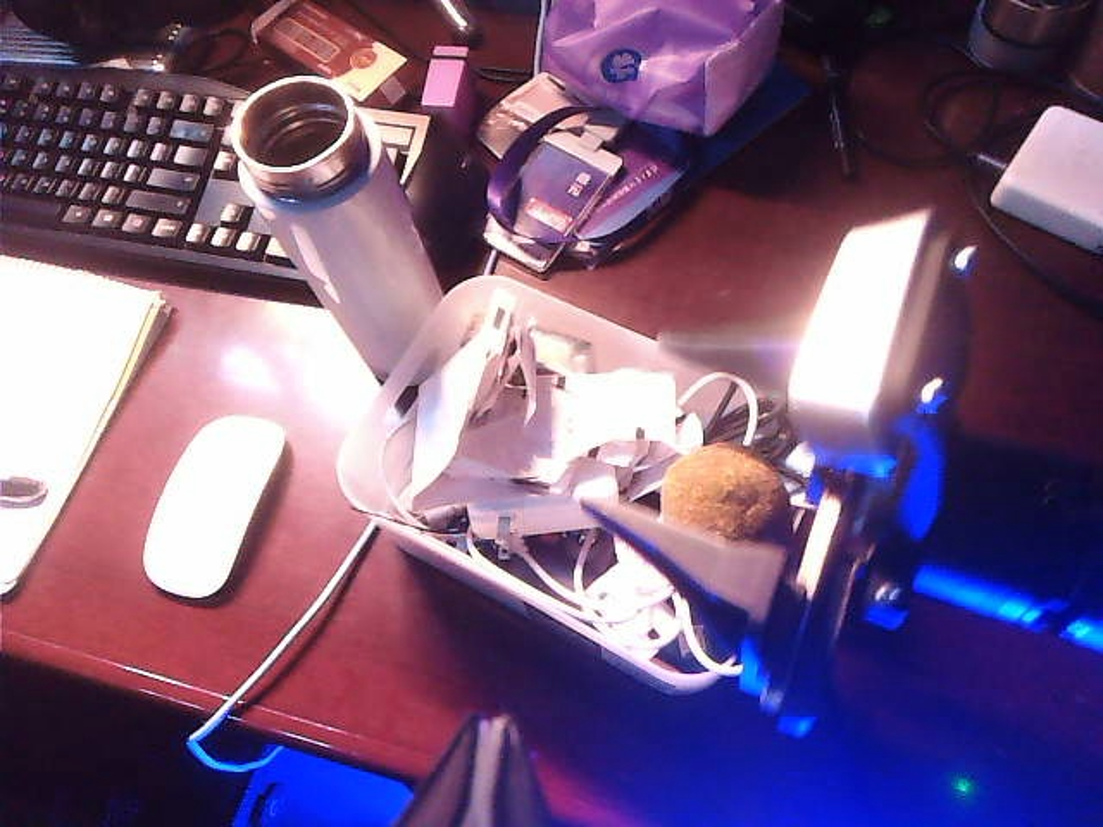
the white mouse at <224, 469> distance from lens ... 48.8 cm
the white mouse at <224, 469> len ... 11.5 cm
